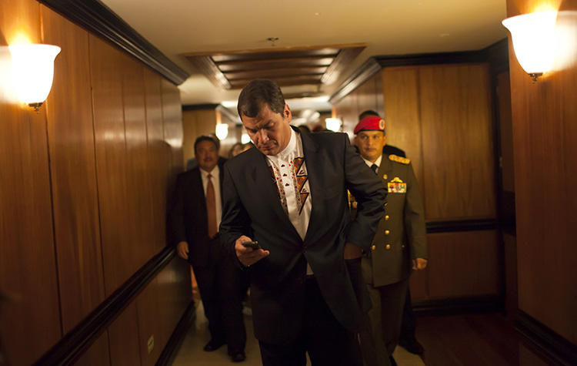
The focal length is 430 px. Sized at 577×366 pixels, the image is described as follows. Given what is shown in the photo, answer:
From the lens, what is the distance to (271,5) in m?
2.91

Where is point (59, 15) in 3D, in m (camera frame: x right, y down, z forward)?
(-1.13, -0.83, 2.14)

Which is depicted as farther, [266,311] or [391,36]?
[391,36]

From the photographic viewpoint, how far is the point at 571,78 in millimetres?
1754

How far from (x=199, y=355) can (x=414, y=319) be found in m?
1.94

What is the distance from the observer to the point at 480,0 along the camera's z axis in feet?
9.95

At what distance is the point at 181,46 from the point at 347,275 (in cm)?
281

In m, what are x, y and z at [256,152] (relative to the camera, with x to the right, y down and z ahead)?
(-0.14, -0.14, 1.91)

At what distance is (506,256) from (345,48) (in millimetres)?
2689

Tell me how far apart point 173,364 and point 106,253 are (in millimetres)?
1683

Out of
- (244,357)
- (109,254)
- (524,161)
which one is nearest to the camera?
(524,161)

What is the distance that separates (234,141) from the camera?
13117 millimetres

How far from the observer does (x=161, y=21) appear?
3092 mm

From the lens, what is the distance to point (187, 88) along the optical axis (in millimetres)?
6477

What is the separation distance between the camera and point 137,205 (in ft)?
10.6

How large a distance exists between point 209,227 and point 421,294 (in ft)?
7.74

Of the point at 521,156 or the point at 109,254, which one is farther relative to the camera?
the point at 109,254

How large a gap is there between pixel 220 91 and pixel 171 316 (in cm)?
388

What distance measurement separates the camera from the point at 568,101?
178 cm

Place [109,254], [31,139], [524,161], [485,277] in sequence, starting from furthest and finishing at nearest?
[485,277], [109,254], [524,161], [31,139]

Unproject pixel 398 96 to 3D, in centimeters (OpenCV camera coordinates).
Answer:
(118, -93, 469)

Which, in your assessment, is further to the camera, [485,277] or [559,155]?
[485,277]

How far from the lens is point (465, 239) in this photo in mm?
4645
